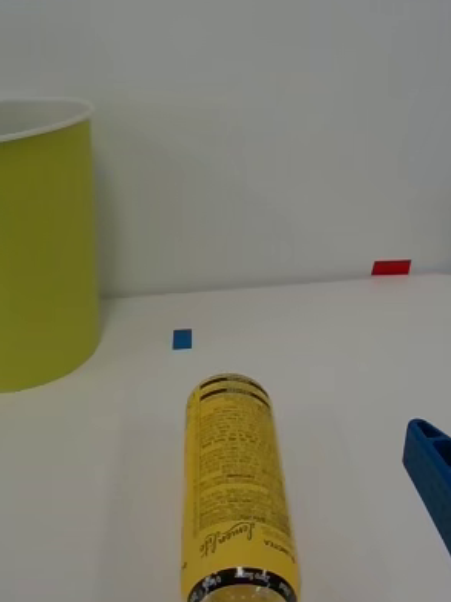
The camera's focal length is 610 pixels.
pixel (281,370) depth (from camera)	55.1 centimetres
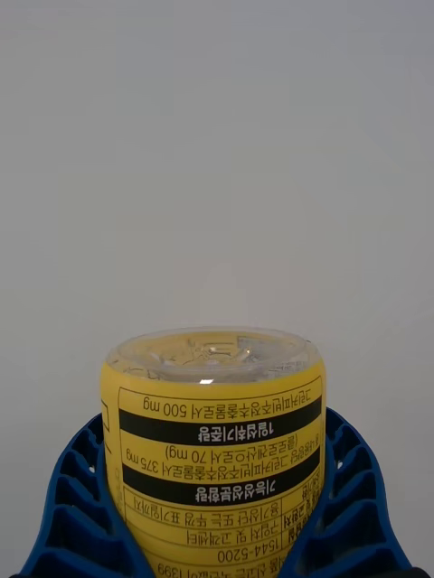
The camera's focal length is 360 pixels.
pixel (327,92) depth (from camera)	22.7 centimetres
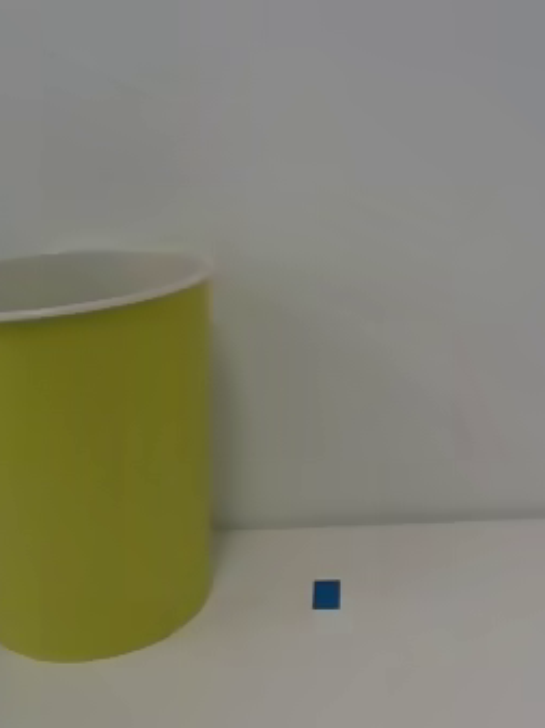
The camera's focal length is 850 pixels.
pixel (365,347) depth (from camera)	63.1 centimetres
